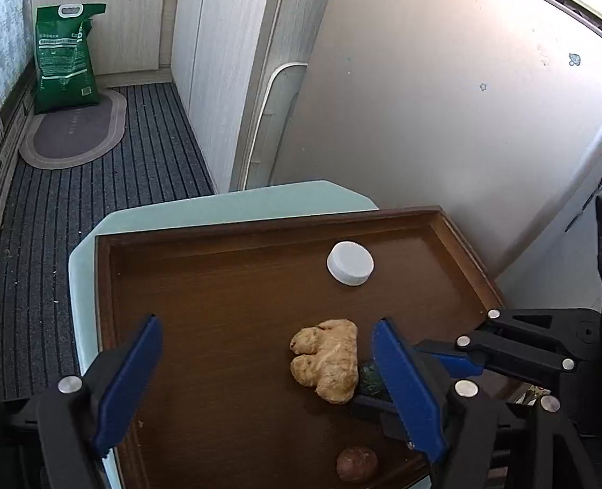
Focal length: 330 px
(1) Let me know the depth of pixel (464, 183). Round it.
Solution: 0.28 meters
(2) pixel (397, 145) further than 0.14 meters from cam
True or false?
Solution: true
(3) Pixel (119, 44) closer than 0.58 meters to the lens? True or false?
Solution: false
(4) distance from camera to pixel (125, 133)? Round it.
Solution: 0.92 meters
